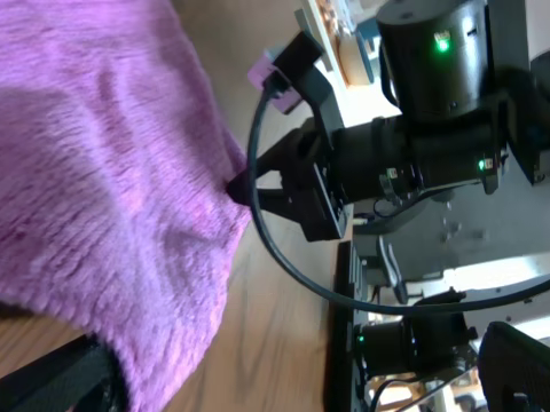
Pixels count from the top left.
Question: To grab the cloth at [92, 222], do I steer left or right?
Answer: left

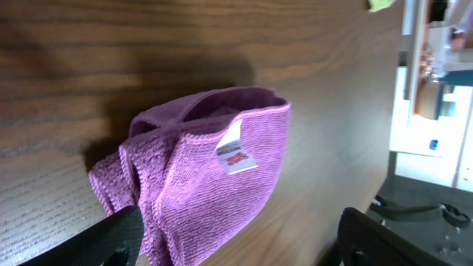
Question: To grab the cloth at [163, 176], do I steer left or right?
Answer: left

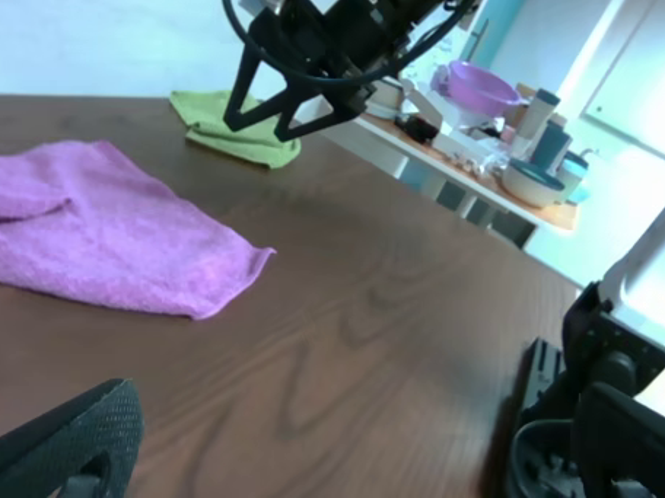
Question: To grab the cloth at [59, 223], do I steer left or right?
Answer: left

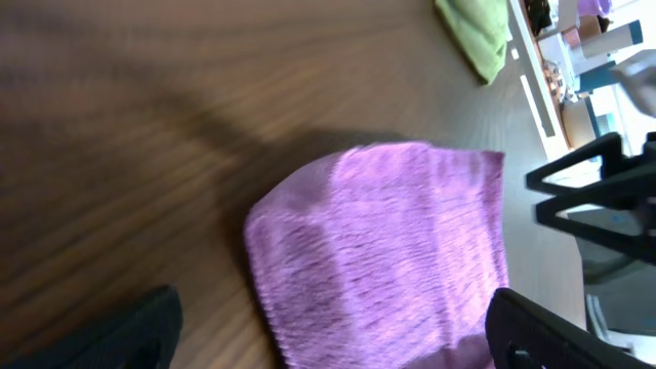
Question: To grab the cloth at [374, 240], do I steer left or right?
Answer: right

